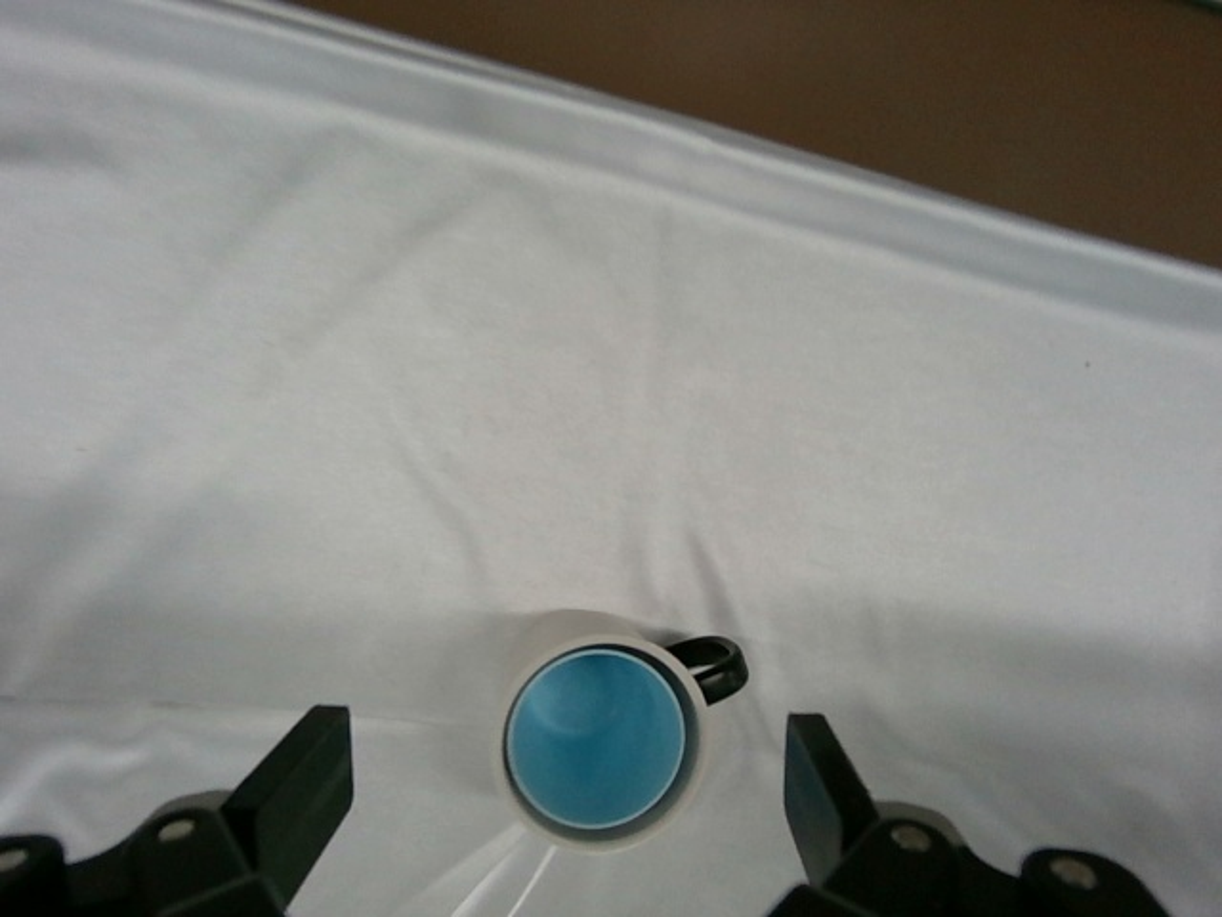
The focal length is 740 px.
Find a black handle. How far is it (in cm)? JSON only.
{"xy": [715, 660], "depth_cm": 38.9}
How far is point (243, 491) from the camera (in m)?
0.37
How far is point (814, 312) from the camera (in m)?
0.43
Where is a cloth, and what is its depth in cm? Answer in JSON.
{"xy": [405, 348], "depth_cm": 38.7}
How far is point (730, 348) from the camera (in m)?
0.42
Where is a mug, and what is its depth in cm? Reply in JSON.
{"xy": [600, 753], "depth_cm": 37.3}
